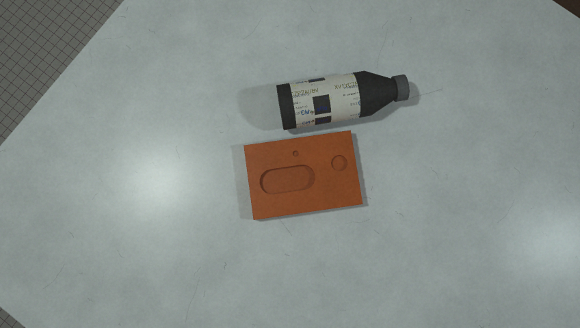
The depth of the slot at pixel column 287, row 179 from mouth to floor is 0.7 cm.
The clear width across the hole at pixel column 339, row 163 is 1.9 cm.
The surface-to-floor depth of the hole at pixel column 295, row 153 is 0.3 cm.
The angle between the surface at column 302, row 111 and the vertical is 57 deg.
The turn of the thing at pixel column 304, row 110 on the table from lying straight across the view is 10 deg.
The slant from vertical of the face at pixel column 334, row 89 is 81 deg.
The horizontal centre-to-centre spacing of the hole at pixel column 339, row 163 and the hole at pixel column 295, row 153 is 5.2 cm.
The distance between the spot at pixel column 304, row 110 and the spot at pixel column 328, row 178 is 8.4 cm.
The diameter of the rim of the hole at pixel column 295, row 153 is 0.7 cm.
